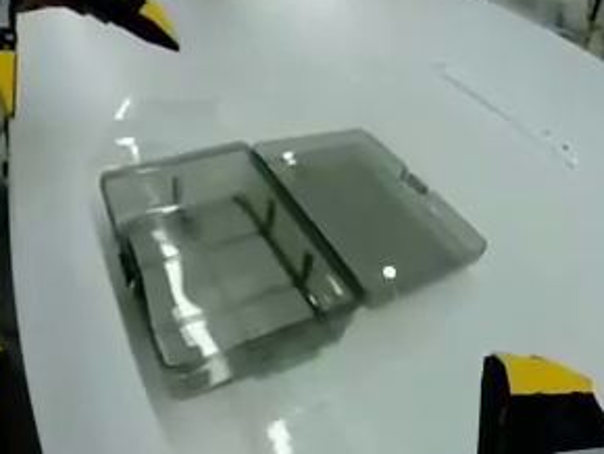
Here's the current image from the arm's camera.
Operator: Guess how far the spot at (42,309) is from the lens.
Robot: About 0.249 meters.
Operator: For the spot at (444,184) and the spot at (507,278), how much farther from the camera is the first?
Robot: About 0.079 meters.
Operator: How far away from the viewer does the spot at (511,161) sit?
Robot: About 0.450 meters.
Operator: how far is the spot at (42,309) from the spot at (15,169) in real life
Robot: About 0.167 meters.
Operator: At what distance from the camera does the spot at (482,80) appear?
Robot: About 0.608 meters.
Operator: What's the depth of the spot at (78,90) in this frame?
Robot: About 0.450 meters.
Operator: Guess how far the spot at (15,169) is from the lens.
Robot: About 0.338 meters.
